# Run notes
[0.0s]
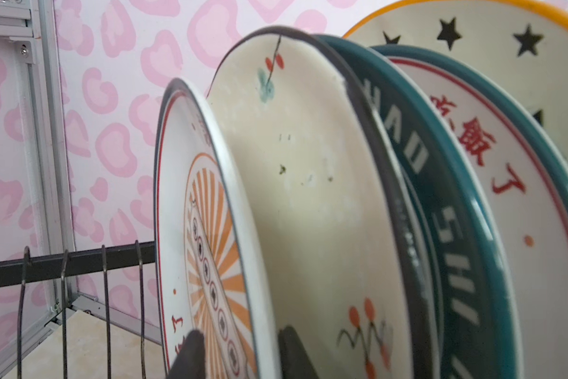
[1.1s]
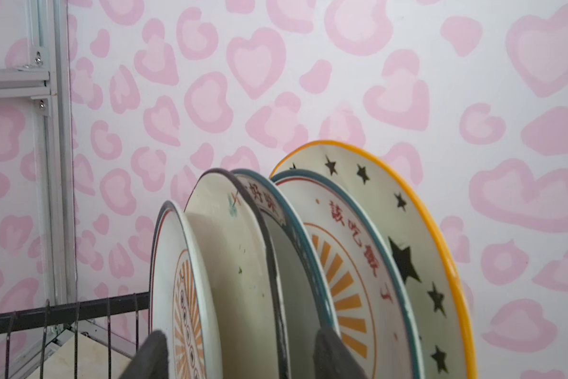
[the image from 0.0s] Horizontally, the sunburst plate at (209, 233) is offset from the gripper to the left.
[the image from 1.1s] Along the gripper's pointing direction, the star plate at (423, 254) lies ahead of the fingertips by 0.062 meters.
